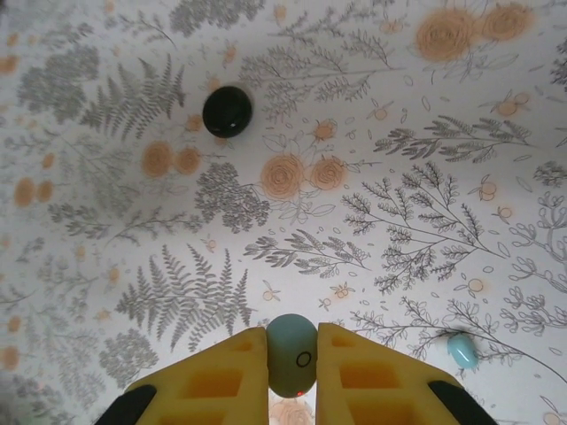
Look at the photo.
[request] Tell me how far it is between the pale grey-green earbud located at [292, 359] and the black round disc located at [227, 111]. Use mm. Leave out the unit.
[reply] 271
[request] distance the point at [165, 334] and the point at [49, 139]
Use mm. Leave out the unit.
[reply] 301
[request] Which of the black round disc located at [227, 111] and the pale grey-green earbud located at [292, 359] is at the greater distance from the camera?
[reply] black round disc
[request] Report the depth difference of the point at [165, 334] with respect to the point at [390, 193]. Use mm. Leave out the unit.
[reply] 60
[request] Distance from camera to the point at [415, 313]: does it exceed 100 mm? (yes/no)
[reply] Yes.
[request] Give me the depth of the point at [49, 139]. Use mm. Leave out the unit.
[reply] 437
[request] Please report the distance between the lens and the point at [269, 197]. Use mm. Leave out the unit.
[reply] 310
[request] I want the depth gap: how far behind the point at [286, 119] is the point at [127, 209] in mm? Leave out the unit.
[reply] 57
